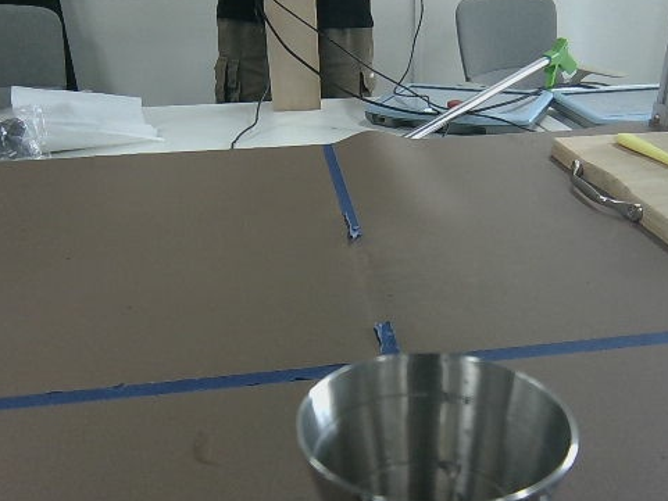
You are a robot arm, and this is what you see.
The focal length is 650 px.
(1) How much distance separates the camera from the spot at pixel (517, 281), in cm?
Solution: 40.1
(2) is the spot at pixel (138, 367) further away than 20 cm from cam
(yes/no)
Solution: yes
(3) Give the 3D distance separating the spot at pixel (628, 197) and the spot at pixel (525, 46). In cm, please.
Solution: 194.7
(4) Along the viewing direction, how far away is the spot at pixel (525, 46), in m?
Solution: 2.259
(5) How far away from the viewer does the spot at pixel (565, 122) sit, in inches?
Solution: 44.4
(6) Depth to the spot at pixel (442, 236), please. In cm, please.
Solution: 46.6
